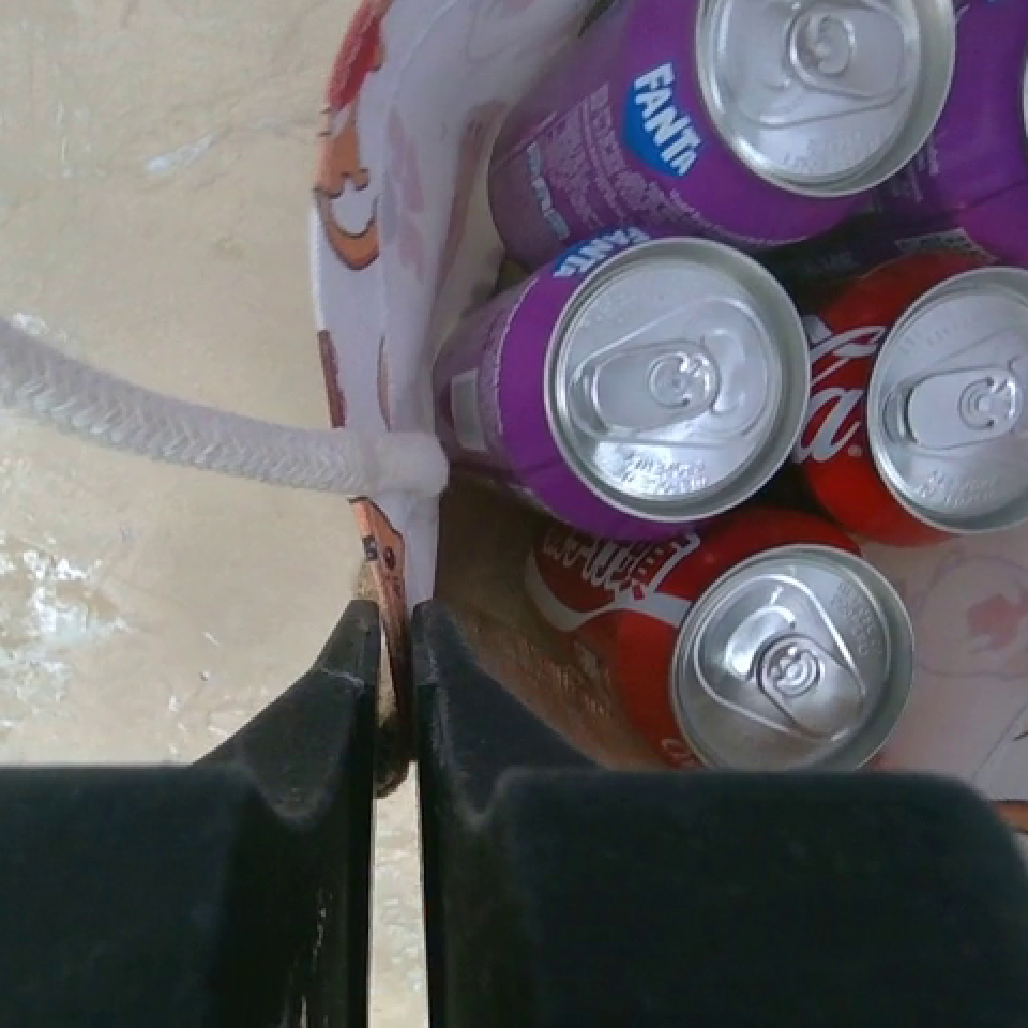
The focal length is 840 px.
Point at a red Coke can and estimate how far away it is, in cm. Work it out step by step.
Location: (748, 643)
Edges: (570, 644), (910, 635)
Size in the image = sqrt((910 - 570)**2 + (644 - 635)**2) = 340 px
True size ~ 7.4 cm
Depth = focal length * true size / size in the image = 840 * 7.4 / 340 = 18.3 cm
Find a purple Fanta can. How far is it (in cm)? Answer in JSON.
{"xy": [986, 187], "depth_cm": 16.6}
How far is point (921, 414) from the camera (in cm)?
17.0
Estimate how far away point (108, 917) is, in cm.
3.1
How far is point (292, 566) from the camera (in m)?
0.280
